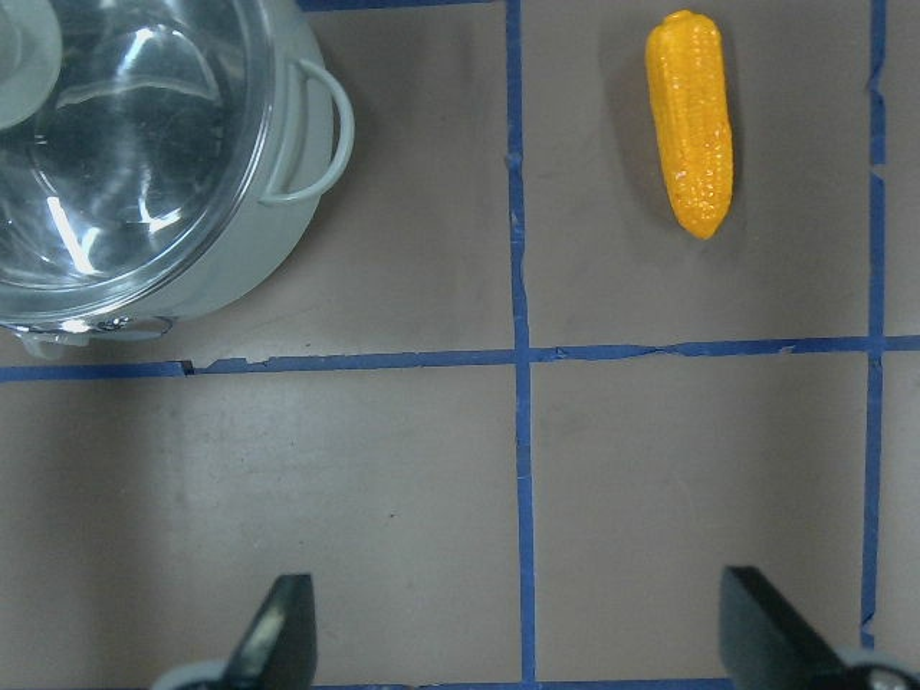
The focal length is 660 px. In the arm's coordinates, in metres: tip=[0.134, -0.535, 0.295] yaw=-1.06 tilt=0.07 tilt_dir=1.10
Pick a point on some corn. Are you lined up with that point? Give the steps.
Corn: pixel (684, 68)
Spot straight below the gripper: (500, 414)
Gap right in the picture ≈ 0.115 m
Gap up in the picture ≈ 0.215 m
Picture right, in the arm's axes = (cos(yaw), sin(yaw)) = (cos(-1.06), sin(-1.06)) = (0.489, -0.872)
Picture up, in the arm's axes = (-sin(yaw), cos(yaw)) = (0.872, 0.489)
Move = gap right * picture right + gap up * picture up = 0.115 * (0.489, -0.872) + 0.215 * (0.872, 0.489) = (0.244, 0.005) m
New position = tip + move = (0.134, -0.535) + (0.244, 0.005) = (0.378, -0.530) m
Distance to move = sqrt(0.244^2 + 0.005^2) = 0.244 m
Lined up (within 0.02 m)? 0.244 >= 0.02, so no
